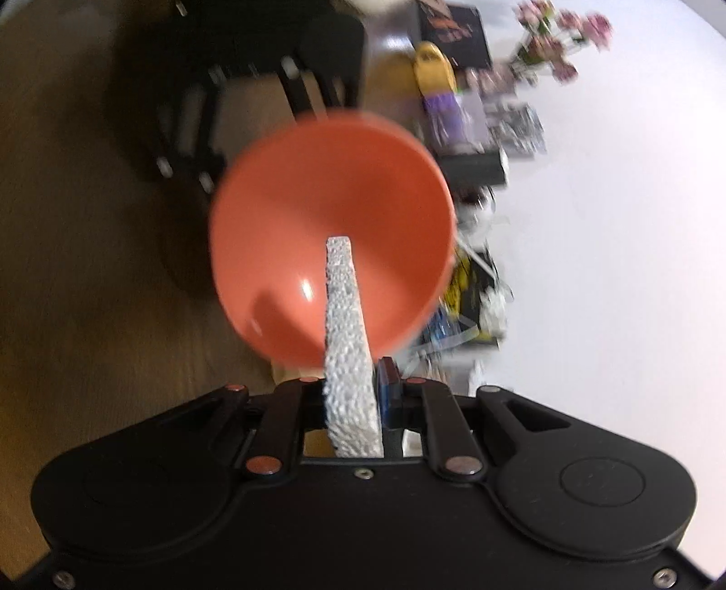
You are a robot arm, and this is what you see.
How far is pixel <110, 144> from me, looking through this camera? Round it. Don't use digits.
twelve centimetres
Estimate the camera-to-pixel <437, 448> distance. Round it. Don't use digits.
six centimetres
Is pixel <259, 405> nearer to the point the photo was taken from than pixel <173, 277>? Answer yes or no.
yes
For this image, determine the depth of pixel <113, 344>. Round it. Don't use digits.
thirteen centimetres
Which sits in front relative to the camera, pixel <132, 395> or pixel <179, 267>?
pixel <132, 395>
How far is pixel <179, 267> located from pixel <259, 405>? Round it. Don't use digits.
twelve centimetres
